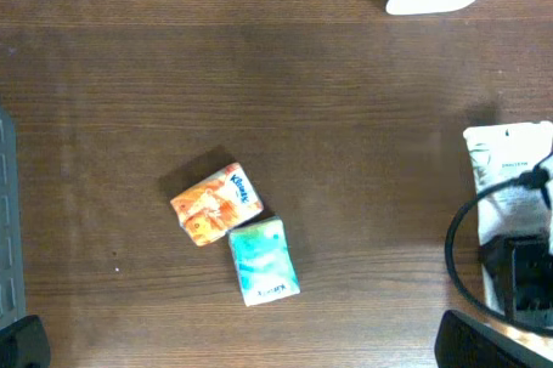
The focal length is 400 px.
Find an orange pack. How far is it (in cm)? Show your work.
Position in the image: (218, 203)
Opposite edges: (183, 226), (250, 185)
Apparent size = √((250 - 183)² + (226 - 185)²) = 79 px
True size ≈ 7.5 cm
Depth = focal length · true size / apparent size = 400 · 7.5 / 79 = 38.0 cm
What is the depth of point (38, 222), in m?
0.391
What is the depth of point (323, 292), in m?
0.403
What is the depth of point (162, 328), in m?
0.398
